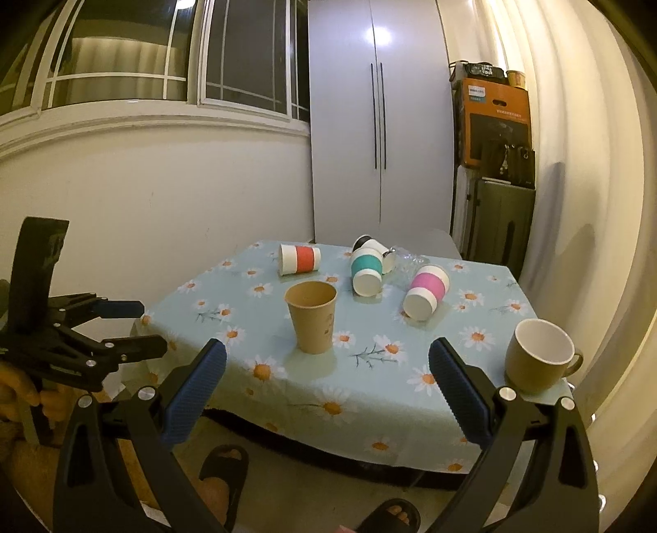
The camera depth at pixel (331, 219) is 184 centimeters.
The camera is separated from pixel (261, 378) by 31 centimeters.
Relative to the camera, pixel (256, 360) sits at a depth of 33 centimeters.
The depth of pixel (338, 78) is 137 centimeters.
The estimated depth of pixel (489, 246) from the camera is 105 centimeters.
From the camera's viewpoint, the closer of pixel (529, 370) and pixel (470, 272) is pixel (529, 370).
